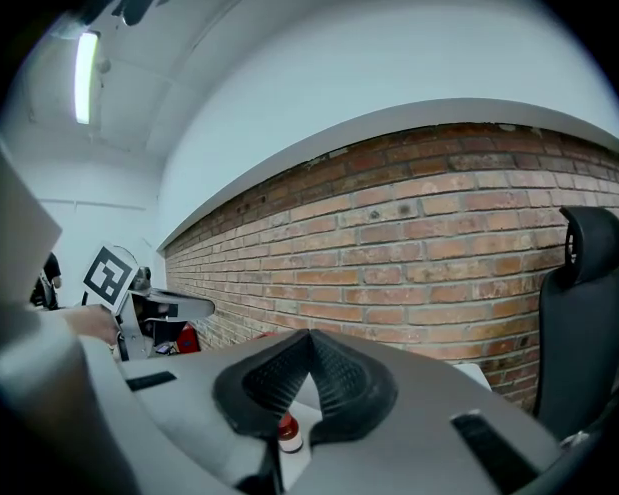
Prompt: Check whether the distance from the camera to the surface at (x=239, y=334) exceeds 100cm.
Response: No

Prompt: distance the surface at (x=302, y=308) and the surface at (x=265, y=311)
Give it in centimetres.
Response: 19.9

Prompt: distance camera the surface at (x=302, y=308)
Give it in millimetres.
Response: 513

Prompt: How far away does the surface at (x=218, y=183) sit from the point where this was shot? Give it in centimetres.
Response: 57.8

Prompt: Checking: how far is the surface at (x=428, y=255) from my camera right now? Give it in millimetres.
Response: 324

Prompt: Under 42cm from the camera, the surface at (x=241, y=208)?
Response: No

